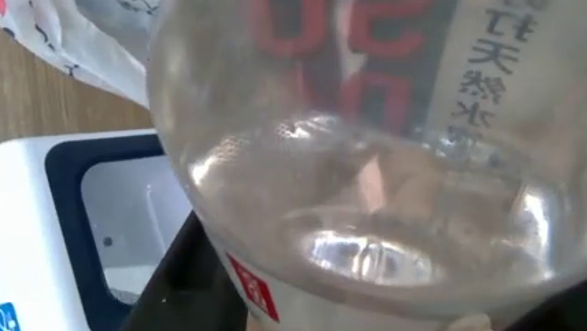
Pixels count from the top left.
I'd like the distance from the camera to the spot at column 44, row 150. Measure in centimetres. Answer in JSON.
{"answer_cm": 19.0}
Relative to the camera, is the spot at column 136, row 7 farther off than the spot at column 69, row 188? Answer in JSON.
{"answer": true}
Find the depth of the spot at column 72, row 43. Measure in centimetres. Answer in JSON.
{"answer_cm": 23.5}
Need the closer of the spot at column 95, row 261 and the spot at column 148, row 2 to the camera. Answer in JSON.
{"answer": "spot at column 95, row 261"}
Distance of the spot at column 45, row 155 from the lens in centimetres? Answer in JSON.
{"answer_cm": 19.0}
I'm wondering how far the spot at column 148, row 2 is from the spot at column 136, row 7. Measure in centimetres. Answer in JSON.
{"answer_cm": 1.7}
